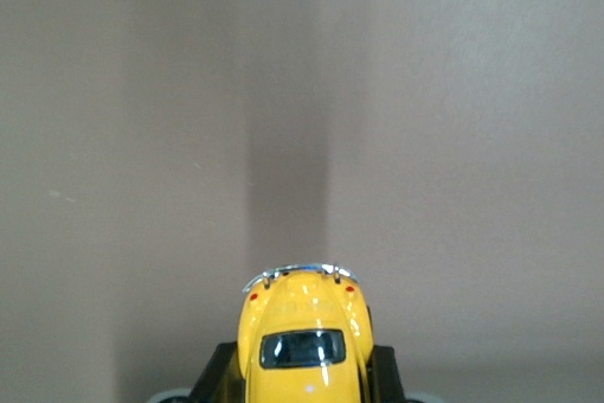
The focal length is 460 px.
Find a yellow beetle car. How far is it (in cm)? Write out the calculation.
Position in the image: (304, 327)
Edge pixels: (243, 376), (366, 375)
Size in the image = sqrt((366 - 243)^2 + (376 - 375)^2) = 123 px
Actual size: about 3.9 cm
Distance from the camera = focal length * actual size / size in the image = 460 * 3.9 / 123 = 14.6 cm
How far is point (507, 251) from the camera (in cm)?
28.4
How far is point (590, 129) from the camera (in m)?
0.275
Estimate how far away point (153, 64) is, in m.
0.290
